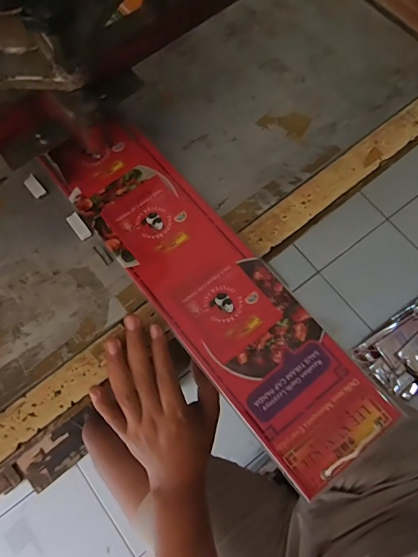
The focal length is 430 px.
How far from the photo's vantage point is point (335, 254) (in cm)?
145.2

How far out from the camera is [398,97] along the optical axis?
0.483 metres

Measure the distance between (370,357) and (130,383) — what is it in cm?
104.1

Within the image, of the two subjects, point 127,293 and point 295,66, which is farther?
point 295,66

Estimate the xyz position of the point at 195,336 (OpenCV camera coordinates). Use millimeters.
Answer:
(-12, 53, 391)

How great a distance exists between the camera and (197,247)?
420 millimetres

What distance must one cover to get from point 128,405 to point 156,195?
206 millimetres

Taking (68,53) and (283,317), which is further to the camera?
(283,317)

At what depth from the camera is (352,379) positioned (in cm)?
37.5

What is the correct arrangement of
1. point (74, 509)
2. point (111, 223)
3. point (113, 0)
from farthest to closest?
point (74, 509)
point (111, 223)
point (113, 0)

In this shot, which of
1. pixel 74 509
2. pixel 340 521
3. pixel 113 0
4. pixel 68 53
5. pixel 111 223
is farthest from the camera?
pixel 74 509

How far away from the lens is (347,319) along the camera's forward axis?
1.363m

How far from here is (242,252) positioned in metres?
0.418

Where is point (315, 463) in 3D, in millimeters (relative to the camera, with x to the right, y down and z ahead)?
(87, 152, 353)

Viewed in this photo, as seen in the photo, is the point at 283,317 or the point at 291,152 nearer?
the point at 283,317

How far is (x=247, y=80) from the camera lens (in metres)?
0.496

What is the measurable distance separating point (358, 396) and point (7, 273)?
344 mm

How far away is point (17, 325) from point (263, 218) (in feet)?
0.846

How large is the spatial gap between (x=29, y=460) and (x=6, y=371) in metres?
0.968

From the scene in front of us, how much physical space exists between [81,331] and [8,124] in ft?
0.658

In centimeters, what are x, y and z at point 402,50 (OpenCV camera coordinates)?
(22.2, -26.2, 50.8)

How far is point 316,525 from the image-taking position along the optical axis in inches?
19.94

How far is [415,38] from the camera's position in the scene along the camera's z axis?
0.514 meters
